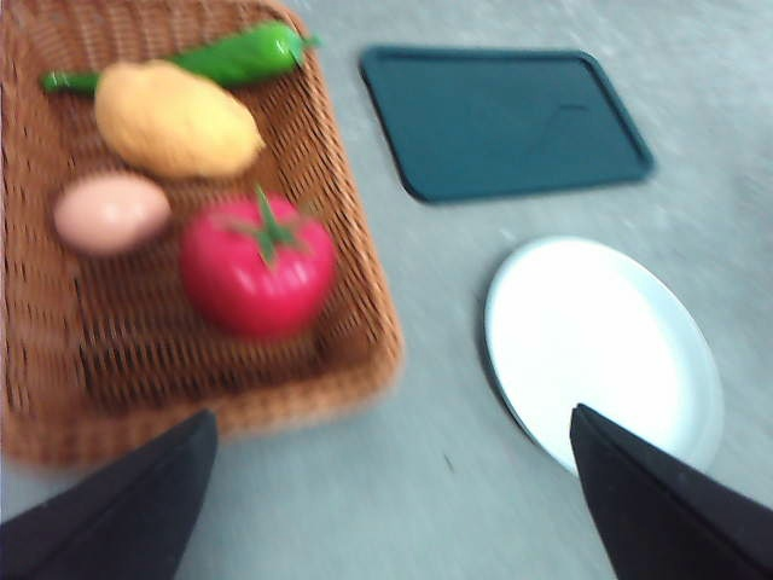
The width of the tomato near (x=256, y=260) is 0.082 m.
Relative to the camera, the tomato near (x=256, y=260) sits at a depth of 0.279 m.
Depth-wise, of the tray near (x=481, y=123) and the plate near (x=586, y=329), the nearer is the plate.
